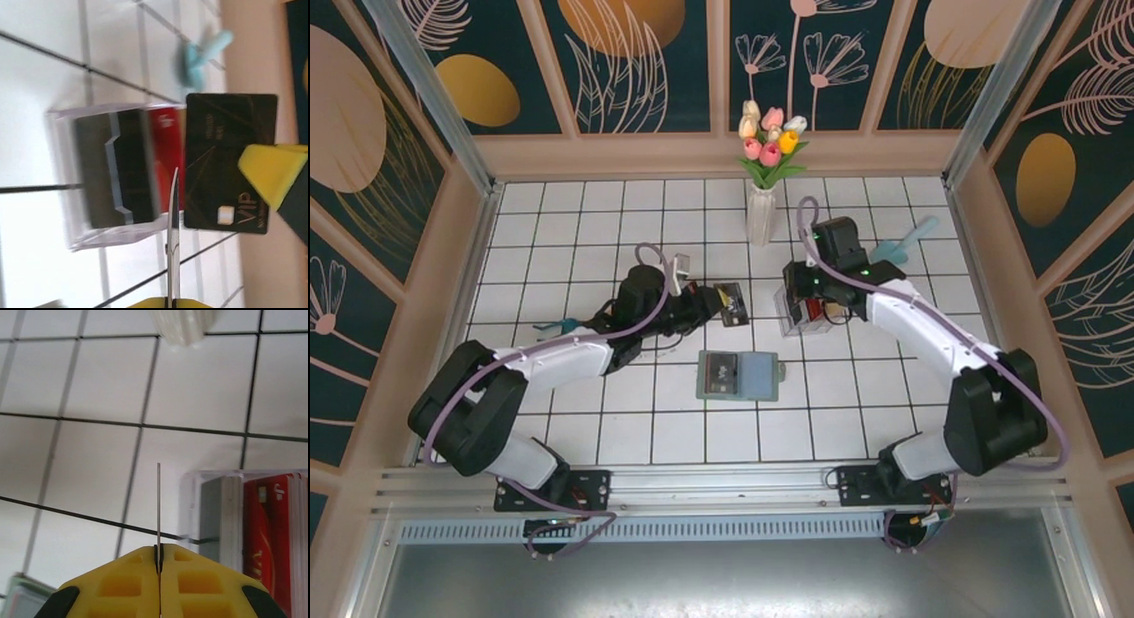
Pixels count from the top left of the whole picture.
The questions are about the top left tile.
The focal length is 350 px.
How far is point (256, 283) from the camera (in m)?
0.69
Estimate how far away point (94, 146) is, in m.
0.26
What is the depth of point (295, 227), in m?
0.18
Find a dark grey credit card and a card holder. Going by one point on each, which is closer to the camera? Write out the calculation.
Dark grey credit card: at (229, 162), depth: about 21.2 cm
Card holder: at (117, 170), depth: about 26.2 cm
Comparison: 21.2 < 26.2
Closer to the camera: dark grey credit card
